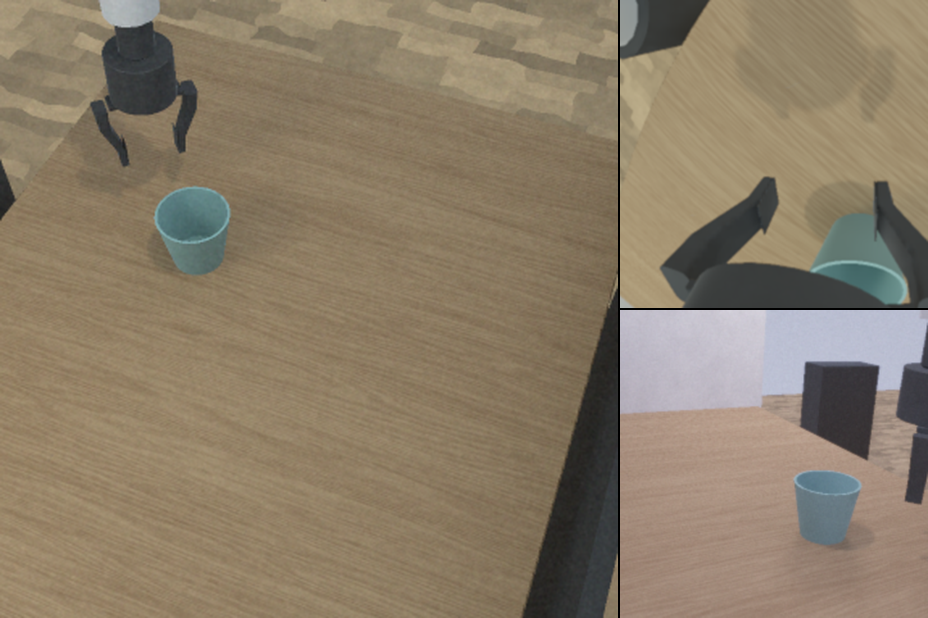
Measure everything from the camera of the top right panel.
spatial distance point (926, 235) to the cup @ (862, 249) ... 3.8 inches
point (790, 91) camera depth ... 9.3 inches
point (698, 162) or point (846, 130) nearer camera ... Point (846, 130)
camera range to the cup @ (862, 249) ... 8.4 inches
point (640, 238) depth value ... 17.7 inches
